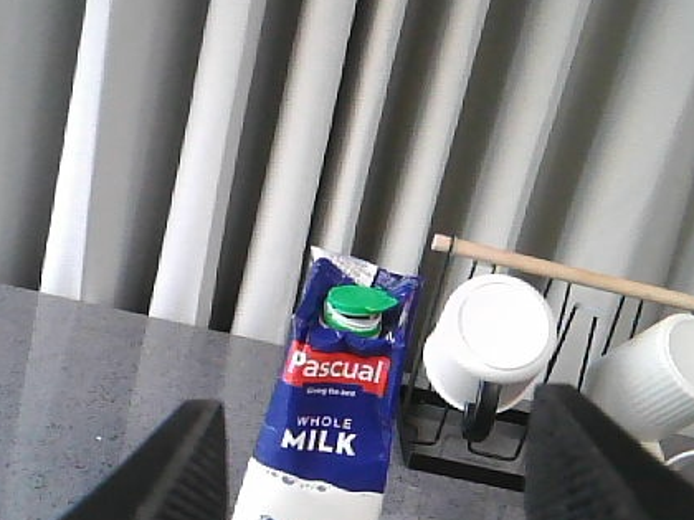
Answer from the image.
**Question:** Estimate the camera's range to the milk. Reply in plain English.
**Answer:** I'd say 39 cm.

